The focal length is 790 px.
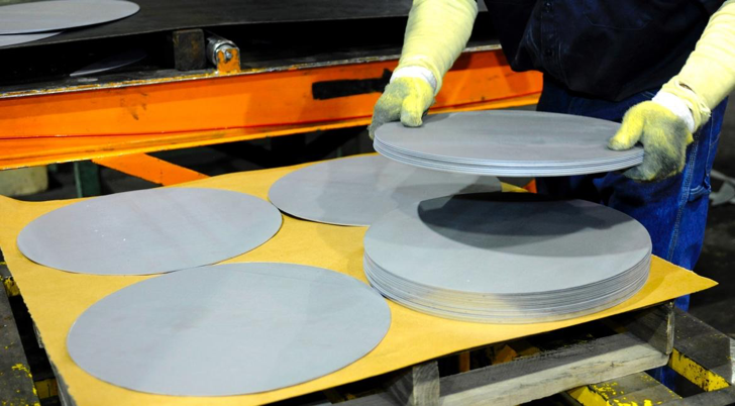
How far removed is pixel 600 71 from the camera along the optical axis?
2281 millimetres

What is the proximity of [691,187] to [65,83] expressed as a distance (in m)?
2.03

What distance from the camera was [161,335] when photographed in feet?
5.03

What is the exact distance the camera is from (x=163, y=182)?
9.32ft

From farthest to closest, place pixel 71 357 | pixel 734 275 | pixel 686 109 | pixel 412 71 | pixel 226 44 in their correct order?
pixel 734 275, pixel 226 44, pixel 412 71, pixel 686 109, pixel 71 357

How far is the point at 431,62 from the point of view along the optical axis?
84.4 inches

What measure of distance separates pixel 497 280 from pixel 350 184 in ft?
2.72

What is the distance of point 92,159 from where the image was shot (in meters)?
2.67

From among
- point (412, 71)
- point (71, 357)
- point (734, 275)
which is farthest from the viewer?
point (734, 275)

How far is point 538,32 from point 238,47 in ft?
4.04

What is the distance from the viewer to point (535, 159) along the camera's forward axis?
5.19ft

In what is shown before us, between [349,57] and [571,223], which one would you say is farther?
[349,57]

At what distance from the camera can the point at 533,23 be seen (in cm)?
236

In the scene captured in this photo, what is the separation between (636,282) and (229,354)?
0.88 metres

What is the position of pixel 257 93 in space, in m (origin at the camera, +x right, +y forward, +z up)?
(-0.40, 2.88, 0.40)

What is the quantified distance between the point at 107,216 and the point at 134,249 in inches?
9.8

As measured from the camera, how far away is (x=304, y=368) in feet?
4.71

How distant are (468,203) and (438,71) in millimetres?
386

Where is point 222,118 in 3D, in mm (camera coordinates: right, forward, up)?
(-523, 2852, 304)

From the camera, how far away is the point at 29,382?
165 centimetres

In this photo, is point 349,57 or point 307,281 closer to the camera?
point 307,281

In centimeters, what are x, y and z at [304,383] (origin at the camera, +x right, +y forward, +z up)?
(-11, 141, -32)

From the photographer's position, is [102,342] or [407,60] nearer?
[102,342]
